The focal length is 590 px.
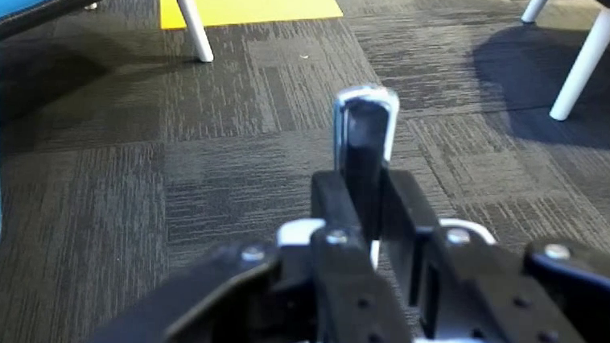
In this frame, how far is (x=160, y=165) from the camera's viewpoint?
1.42m

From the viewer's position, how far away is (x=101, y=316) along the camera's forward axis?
1.10m

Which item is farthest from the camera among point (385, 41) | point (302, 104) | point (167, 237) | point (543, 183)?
point (385, 41)

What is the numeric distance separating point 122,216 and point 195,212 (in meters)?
0.16

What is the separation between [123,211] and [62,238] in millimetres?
143

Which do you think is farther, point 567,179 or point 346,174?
point 567,179

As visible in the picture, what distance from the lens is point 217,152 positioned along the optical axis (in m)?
1.47

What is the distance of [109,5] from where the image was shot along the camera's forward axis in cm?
205.8

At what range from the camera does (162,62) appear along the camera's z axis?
1.78 meters

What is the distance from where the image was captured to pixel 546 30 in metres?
2.00

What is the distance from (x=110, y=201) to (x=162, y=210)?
0.13 metres

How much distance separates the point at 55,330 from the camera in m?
1.07

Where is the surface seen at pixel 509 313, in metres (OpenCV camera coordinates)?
(0.032, 0.023, 0.099)

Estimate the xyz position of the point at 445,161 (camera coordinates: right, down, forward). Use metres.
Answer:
(0.339, -0.026, 1.474)

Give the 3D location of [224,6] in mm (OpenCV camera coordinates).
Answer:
(-288, -596, 2085)

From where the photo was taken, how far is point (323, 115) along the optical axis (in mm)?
1606

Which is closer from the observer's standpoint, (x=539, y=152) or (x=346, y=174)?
(x=346, y=174)

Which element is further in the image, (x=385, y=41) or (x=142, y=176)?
(x=385, y=41)

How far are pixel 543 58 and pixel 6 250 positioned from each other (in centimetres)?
159.2

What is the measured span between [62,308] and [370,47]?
48.02 inches

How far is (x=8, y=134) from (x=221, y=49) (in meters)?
0.70

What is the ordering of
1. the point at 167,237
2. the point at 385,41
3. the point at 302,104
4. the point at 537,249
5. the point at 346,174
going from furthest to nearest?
the point at 385,41 > the point at 302,104 > the point at 167,237 > the point at 346,174 > the point at 537,249

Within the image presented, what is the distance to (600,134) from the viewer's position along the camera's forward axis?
1.57 metres
